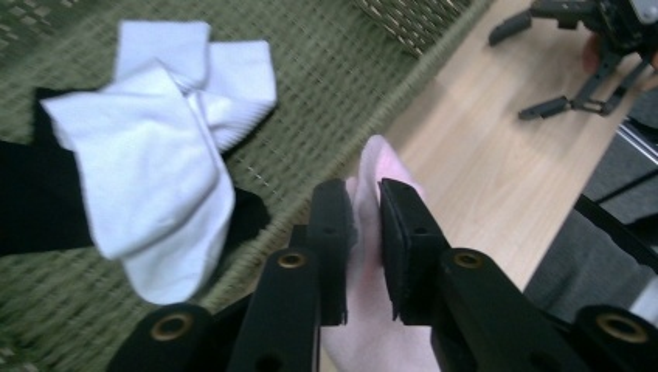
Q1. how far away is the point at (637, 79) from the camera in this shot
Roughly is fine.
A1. The depth is 285mm.

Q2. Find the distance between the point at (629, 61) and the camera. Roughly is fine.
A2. Roughly 347mm from the viewpoint.

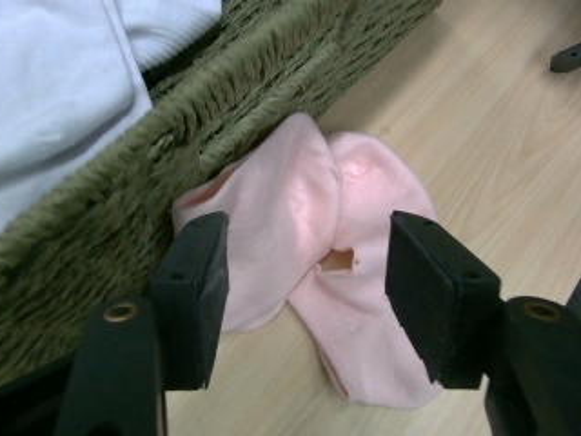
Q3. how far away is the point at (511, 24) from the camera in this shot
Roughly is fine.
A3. The depth is 300mm.

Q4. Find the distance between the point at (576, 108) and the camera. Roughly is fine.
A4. Roughly 290mm from the viewpoint.

